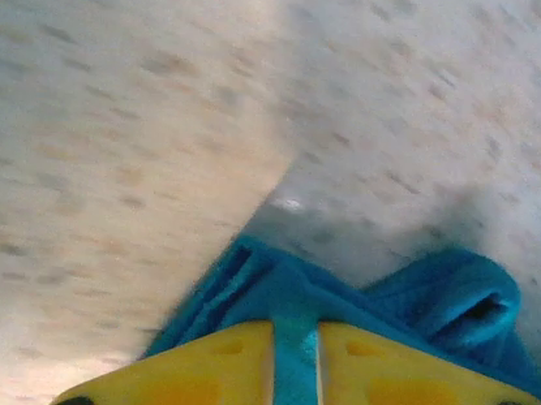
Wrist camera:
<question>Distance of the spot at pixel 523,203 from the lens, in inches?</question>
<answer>4.6 in</answer>
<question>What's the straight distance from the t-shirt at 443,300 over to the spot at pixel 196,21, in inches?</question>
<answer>3.1 in</answer>
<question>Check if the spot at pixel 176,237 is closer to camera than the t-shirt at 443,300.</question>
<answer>yes</answer>
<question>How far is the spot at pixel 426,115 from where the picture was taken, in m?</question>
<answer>0.094 m</answer>
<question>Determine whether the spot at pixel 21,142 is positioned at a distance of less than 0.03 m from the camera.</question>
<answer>no</answer>
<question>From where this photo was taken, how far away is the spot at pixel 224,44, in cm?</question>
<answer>7.5 cm</answer>
